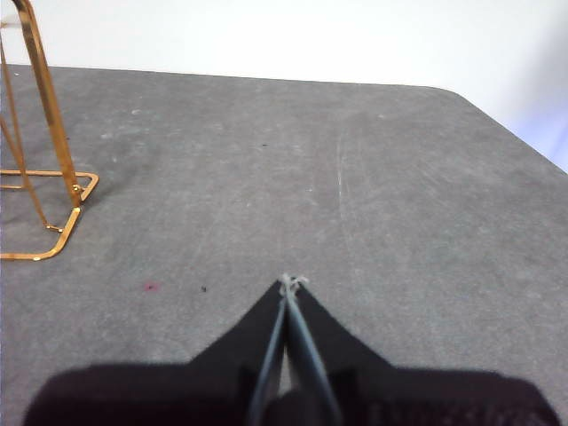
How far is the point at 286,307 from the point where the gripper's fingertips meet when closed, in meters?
0.02

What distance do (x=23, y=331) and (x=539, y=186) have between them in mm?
509

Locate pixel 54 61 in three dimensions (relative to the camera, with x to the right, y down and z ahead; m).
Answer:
(-0.390, -0.248, 0.662)

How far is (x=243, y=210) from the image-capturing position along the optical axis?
1.211 feet

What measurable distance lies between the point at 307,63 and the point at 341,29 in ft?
0.26

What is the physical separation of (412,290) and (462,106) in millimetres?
503

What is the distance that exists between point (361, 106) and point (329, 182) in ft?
0.88

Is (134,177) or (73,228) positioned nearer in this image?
(73,228)

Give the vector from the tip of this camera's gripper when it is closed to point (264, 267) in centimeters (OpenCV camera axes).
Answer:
(-2.1, 1.7, 17.5)

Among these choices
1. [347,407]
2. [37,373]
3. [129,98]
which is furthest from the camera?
[129,98]

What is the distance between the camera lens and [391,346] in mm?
260

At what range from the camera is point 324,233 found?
0.35 metres

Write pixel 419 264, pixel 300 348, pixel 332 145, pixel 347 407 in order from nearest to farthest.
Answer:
pixel 347 407, pixel 300 348, pixel 419 264, pixel 332 145

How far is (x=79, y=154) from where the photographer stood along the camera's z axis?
0.43m

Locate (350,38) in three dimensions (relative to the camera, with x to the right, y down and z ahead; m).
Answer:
(0.102, -0.301, 0.697)

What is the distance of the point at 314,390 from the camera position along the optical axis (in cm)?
8.5

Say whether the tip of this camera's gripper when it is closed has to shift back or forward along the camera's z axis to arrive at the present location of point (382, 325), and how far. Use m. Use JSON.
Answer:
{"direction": "forward", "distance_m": 0.139}

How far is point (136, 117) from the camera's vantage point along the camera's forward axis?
521 mm

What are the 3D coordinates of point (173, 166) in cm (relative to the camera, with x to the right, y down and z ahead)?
(-12.5, -4.8, 42.5)

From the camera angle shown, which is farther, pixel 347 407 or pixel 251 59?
pixel 251 59

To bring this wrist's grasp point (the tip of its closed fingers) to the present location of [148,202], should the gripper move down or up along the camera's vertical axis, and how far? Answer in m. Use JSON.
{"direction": "up", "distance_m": 0.034}

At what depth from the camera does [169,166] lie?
0.42m

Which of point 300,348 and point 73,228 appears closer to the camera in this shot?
point 300,348

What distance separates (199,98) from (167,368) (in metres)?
0.59

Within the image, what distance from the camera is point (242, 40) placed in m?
0.68

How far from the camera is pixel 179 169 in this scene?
16.64 inches

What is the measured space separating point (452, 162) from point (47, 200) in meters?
0.44
